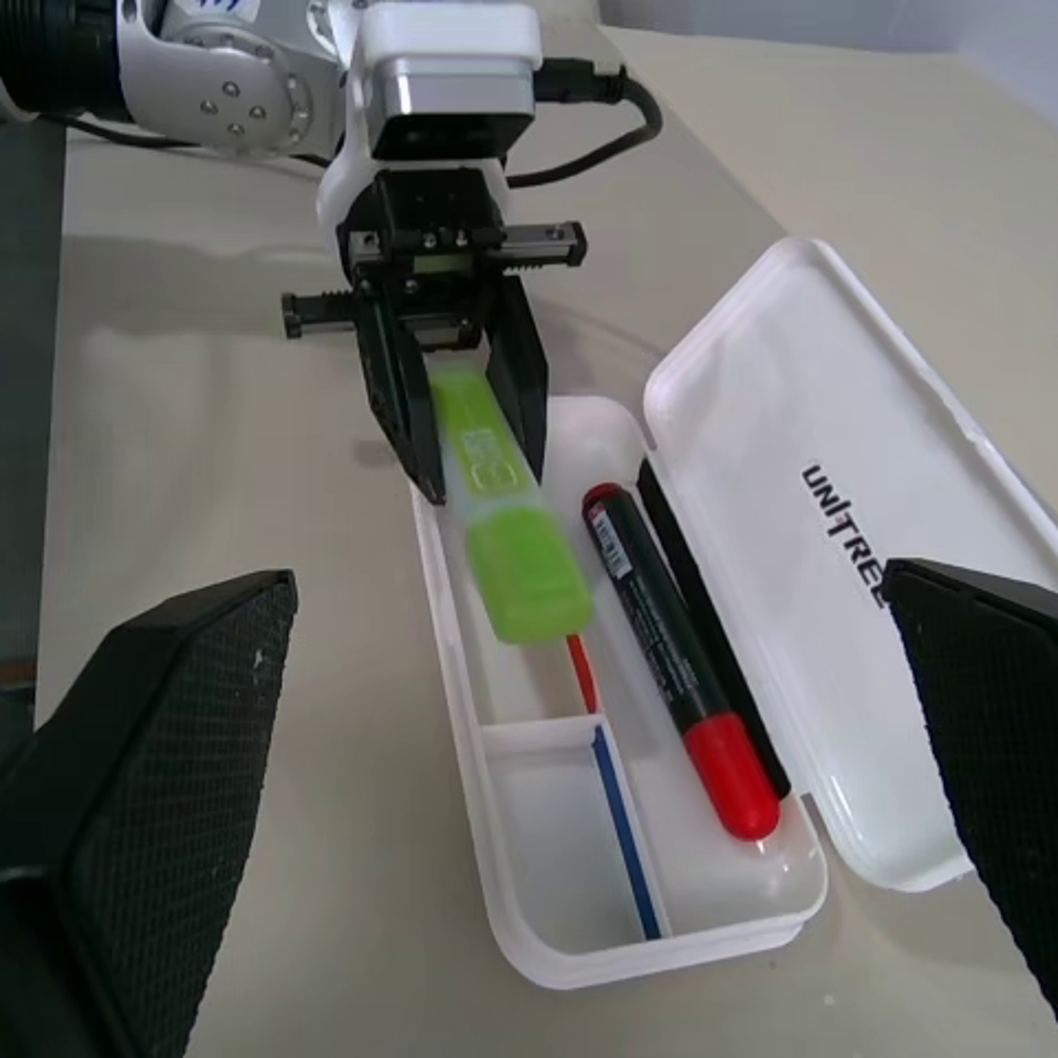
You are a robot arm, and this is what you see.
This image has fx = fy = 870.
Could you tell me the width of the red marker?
Probably around 1.8 cm.
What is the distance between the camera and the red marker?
The depth is 26.6 cm.
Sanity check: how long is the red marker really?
My estimate is 12.8 cm.
